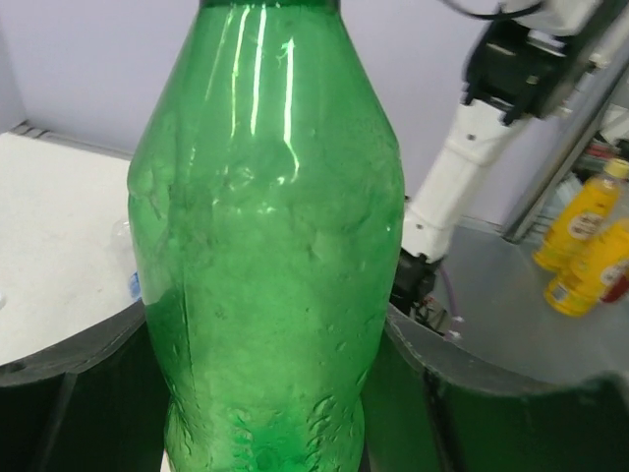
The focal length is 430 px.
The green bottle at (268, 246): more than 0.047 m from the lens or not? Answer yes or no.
yes
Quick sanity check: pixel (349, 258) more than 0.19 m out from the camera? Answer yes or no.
no
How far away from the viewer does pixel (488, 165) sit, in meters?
0.477 m
